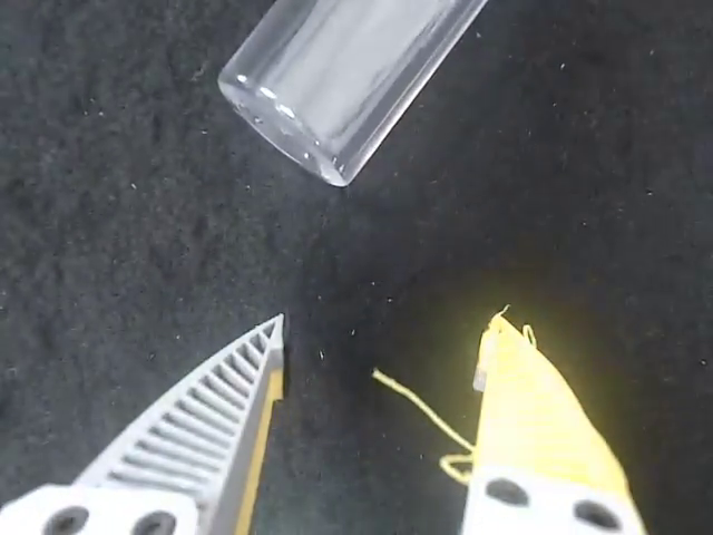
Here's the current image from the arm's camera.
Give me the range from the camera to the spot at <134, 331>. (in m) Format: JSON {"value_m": 0.148}
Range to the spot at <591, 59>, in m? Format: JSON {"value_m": 0.157}
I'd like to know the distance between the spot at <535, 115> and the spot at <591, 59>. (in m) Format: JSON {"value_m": 0.025}
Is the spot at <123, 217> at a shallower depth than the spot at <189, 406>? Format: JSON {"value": false}
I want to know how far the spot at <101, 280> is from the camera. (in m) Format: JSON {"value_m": 0.150}
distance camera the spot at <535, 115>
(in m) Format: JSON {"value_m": 0.155}
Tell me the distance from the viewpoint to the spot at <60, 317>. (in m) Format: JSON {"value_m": 0.149}
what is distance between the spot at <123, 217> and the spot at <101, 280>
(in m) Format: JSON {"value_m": 0.019}
